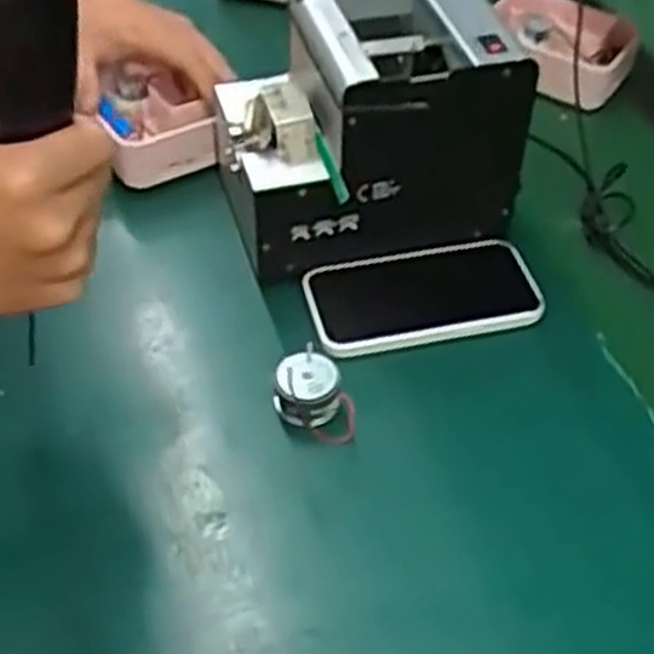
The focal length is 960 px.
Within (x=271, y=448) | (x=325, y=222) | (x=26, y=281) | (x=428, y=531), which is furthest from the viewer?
(x=325, y=222)

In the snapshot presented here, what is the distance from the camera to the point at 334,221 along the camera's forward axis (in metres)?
0.62

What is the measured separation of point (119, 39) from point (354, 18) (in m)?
0.19

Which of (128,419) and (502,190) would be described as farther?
(502,190)

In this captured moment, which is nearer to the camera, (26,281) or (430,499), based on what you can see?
(26,281)

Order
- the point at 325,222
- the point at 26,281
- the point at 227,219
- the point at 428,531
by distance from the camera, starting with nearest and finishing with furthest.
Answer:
the point at 26,281 → the point at 428,531 → the point at 325,222 → the point at 227,219

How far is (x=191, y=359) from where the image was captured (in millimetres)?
603

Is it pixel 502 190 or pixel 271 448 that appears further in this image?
pixel 502 190

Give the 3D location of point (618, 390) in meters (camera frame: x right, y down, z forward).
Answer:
(0.180, 0.039, 0.587)

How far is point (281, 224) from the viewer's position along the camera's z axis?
61.7 centimetres

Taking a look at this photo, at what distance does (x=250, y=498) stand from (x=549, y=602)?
0.565ft

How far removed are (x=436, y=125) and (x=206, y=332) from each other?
19.4 centimetres

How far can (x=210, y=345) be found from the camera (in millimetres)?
613

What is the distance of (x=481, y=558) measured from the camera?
0.50 metres

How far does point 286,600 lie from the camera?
49.2 centimetres

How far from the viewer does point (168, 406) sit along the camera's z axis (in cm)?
58.4

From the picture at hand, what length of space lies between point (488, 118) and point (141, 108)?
29.5 cm

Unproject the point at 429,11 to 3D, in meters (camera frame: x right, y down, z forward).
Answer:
(0.070, -0.216, 0.667)

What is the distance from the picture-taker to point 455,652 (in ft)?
1.53

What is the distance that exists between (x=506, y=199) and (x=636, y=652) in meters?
0.32

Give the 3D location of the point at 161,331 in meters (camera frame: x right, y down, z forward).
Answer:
(-0.103, 0.003, 0.605)

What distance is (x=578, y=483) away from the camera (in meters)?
0.52

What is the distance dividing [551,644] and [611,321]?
0.25 m
